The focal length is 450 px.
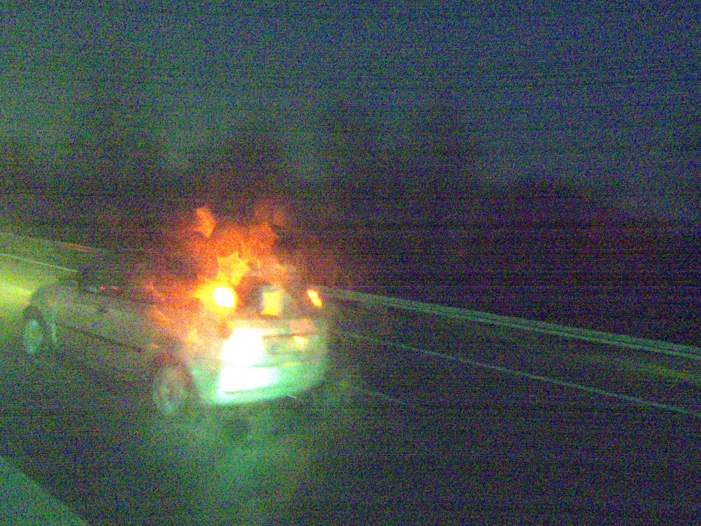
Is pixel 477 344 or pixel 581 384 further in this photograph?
pixel 477 344

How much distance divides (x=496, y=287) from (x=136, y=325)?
1746cm

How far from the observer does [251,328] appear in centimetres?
347

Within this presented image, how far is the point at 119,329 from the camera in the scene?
435 centimetres

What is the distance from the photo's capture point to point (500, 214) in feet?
60.7

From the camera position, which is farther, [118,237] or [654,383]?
[118,237]

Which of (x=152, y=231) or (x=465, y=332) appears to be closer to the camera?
(x=465, y=332)

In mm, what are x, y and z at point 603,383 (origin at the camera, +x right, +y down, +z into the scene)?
(4778, 2192, 8201)

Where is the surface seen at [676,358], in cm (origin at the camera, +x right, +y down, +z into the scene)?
(874, 245, 1149)

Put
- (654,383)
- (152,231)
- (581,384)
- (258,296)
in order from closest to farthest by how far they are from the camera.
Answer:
(258,296) → (581,384) → (654,383) → (152,231)

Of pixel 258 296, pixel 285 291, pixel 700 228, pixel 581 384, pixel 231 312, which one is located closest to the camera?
pixel 285 291

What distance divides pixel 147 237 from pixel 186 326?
30.6 meters

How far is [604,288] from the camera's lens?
53.0 ft

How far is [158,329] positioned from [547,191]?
59.1 ft

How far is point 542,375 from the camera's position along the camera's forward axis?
822 cm

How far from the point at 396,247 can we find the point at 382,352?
1708 cm

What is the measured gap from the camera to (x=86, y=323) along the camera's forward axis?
4.71m

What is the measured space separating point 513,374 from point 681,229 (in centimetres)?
1409

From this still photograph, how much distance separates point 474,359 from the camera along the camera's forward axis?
9044mm

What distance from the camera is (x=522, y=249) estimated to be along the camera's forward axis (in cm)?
1786

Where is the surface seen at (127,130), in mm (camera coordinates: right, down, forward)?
(-15139, -8724, 32250)

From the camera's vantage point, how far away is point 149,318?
13.6ft

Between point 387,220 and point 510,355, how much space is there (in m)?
10.5
